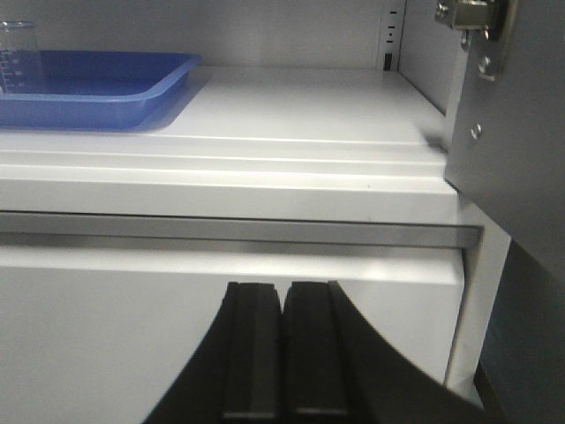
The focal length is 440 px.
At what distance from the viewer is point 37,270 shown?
30.9 cm

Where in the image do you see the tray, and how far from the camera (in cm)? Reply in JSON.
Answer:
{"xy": [107, 88], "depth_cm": 54.1}

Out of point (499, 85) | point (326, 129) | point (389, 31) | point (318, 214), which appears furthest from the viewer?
point (389, 31)

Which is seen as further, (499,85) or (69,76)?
(69,76)

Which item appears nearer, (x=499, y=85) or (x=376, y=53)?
(x=499, y=85)

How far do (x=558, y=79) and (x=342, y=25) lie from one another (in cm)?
52.2

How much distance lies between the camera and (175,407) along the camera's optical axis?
6.9 centimetres

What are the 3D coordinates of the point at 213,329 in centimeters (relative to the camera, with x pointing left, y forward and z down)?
(1.5, 9.4, 2.8)

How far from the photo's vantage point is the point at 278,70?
64.0 cm

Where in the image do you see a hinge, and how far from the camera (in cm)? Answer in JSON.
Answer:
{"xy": [491, 46], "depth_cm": 24.1}

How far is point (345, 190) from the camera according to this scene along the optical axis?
286 mm

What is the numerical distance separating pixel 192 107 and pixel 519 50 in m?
0.32

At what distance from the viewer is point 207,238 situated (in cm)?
30.5

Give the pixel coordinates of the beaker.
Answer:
(15, 54)

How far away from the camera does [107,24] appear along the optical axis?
0.67m

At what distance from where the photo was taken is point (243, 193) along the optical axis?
0.29m

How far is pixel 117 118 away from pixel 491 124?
0.916 feet

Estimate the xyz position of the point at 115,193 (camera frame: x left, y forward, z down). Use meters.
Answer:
(0.111, 0.291, -0.003)

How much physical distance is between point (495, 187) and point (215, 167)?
0.18 metres

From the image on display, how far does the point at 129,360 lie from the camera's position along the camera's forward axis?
340 millimetres
